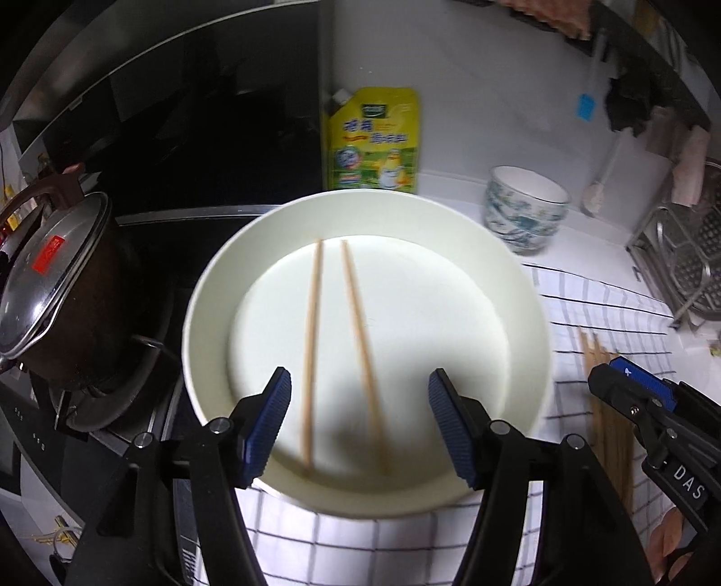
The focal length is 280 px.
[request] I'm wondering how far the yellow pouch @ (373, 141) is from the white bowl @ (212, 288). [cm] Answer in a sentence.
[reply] In the real scene, the white bowl @ (212, 288) and the yellow pouch @ (373, 141) are separated by 29.1 cm, point to point.
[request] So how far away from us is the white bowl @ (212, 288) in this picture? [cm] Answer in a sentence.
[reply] From the viewpoint of this photo, the white bowl @ (212, 288) is 20.9 cm away.
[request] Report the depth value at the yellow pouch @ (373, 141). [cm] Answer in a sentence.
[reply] The yellow pouch @ (373, 141) sits 34.3 cm from the camera.
